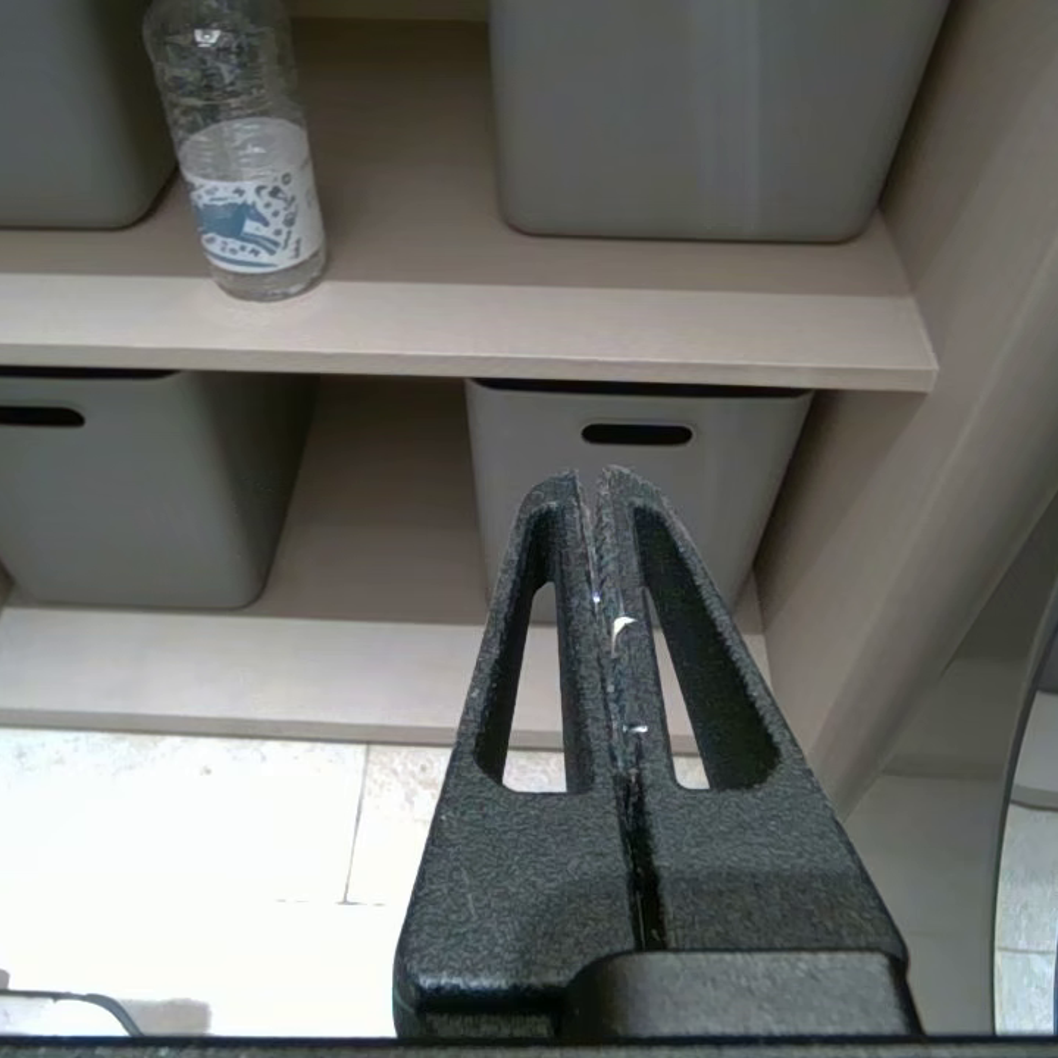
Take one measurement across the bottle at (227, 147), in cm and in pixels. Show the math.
Real span: about 6.7 cm
Edges: (179, 156), (306, 134)
Apparent span = sqrt((306 - 179)^2 + (156 - 134)^2) = 129 px
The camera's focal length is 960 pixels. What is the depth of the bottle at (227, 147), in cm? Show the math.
Distance = focal length * real span / apparent span = 960 * 6.7 / 129 = 49.9 cm
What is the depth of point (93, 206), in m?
0.591
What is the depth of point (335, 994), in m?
0.730
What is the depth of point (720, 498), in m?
0.768
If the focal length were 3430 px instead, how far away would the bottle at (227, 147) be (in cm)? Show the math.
Distance = focal length * real span / apparent span = 3430 * 6.7 / 129 = 178.1 cm
